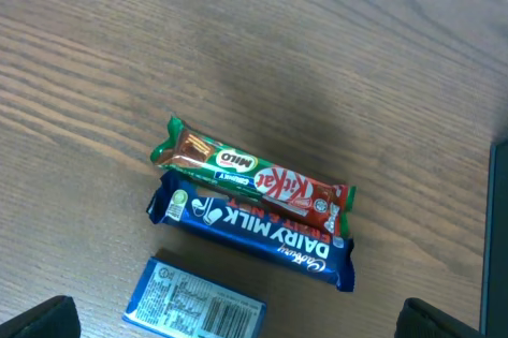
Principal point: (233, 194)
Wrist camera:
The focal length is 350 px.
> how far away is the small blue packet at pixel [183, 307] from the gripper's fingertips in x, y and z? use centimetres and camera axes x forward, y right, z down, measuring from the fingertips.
(10.4, -2.9, 3.2)
